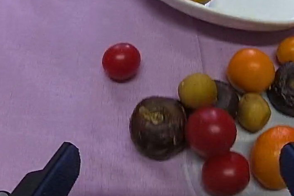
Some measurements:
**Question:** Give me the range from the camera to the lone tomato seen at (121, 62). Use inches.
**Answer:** Around 8in.

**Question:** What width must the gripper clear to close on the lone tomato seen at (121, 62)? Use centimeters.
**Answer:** Around 3cm.

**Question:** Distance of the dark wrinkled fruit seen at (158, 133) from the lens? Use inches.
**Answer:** Around 6in.

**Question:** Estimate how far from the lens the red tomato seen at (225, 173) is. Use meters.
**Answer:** Around 0.14m.

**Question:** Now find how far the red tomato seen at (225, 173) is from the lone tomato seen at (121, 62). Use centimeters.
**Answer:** Around 11cm.

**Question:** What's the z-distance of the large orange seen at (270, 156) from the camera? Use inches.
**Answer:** Around 6in.

